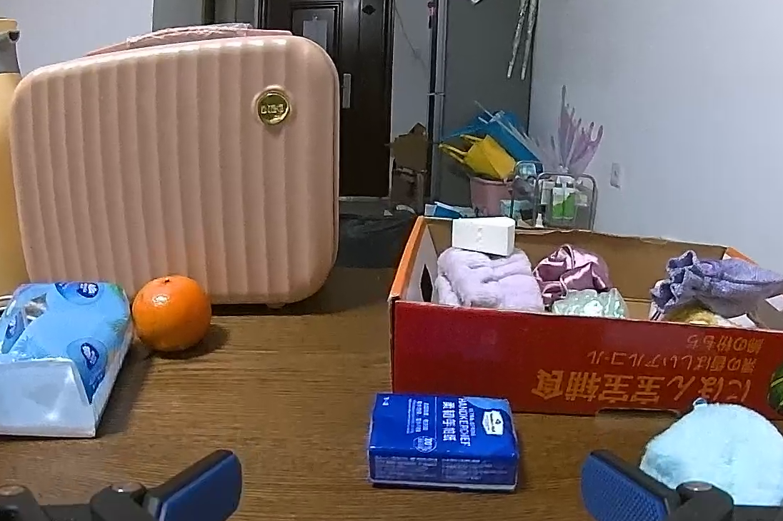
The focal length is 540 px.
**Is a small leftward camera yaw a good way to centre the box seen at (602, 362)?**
no

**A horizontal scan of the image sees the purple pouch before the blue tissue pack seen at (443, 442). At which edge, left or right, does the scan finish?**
left

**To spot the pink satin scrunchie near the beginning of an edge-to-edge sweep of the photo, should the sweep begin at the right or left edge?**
right

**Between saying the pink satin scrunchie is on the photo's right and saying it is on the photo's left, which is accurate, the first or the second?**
the first

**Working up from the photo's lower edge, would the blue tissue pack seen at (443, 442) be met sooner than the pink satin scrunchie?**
yes

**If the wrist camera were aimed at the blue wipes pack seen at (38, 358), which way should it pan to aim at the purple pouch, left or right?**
right

